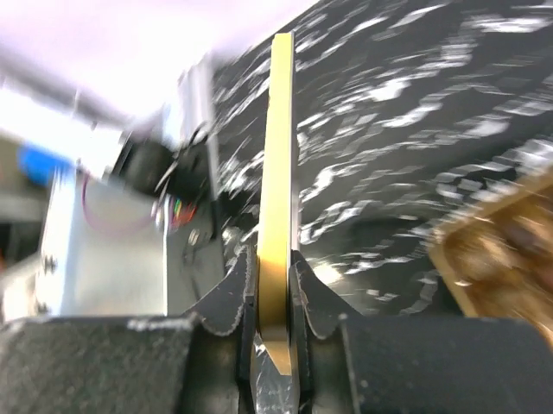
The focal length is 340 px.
measured depth of the spot at pixel <332, 252> (mm): 405
the spot at pixel <136, 335>–the spot at pixel <368, 76> distance (mm): 481
sensor-to-spot at pixel <309, 46> distance (mm): 533
the spot at pixel <450, 241>/the spot at pixel <368, 76> farther from lens: spot at pixel <368, 76>
true distance the spot at pixel <309, 46> to the spot at pixel <210, 86> (mm): 218
